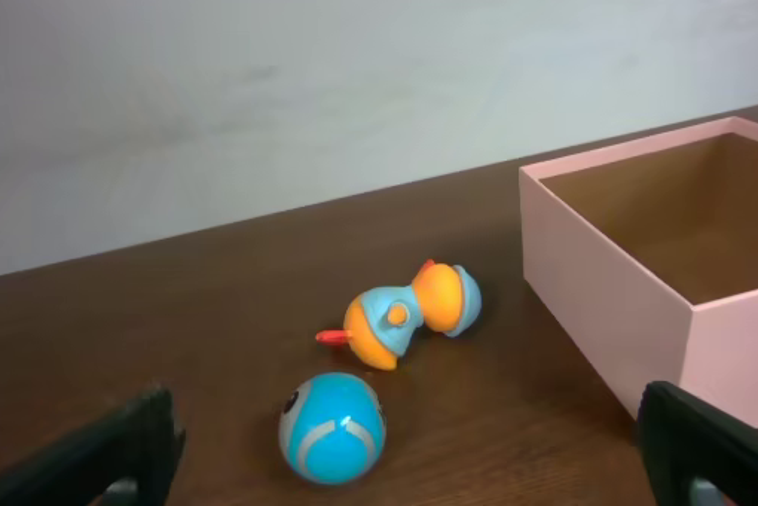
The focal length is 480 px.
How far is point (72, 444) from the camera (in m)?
0.069
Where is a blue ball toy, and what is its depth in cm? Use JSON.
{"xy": [330, 421], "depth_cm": 24.9}
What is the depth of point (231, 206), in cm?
60.7
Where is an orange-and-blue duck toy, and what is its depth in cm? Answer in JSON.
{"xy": [436, 304], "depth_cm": 34.6}
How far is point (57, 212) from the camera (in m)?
0.570
